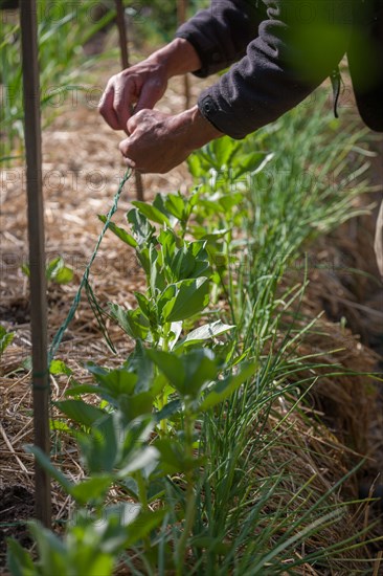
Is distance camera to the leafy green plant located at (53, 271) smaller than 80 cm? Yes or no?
No
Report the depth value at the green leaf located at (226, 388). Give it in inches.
Approximately 51.8 in.
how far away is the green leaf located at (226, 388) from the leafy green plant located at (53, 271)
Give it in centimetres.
Somewhere around 67.7 cm.
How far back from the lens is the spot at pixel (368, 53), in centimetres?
Estimated at 177.0 cm.
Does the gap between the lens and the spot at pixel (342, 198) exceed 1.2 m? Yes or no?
Yes
